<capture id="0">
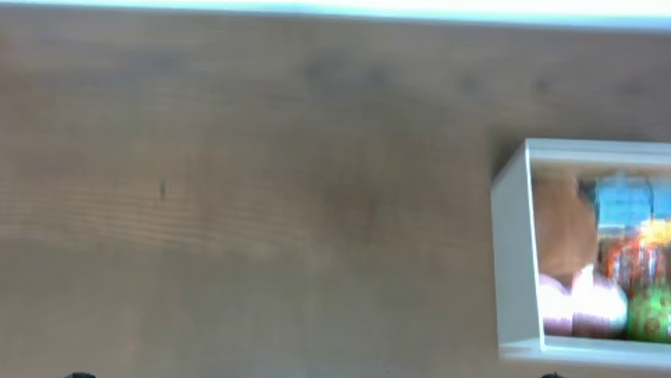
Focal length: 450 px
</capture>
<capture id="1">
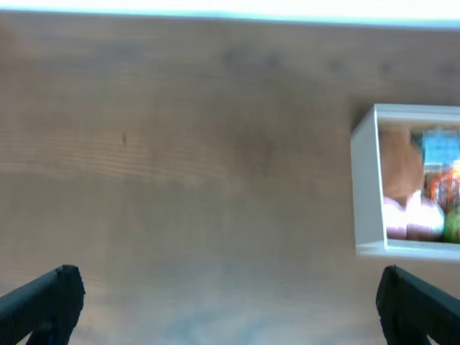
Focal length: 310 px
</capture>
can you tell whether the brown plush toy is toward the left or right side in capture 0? right
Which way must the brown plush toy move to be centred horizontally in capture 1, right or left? left
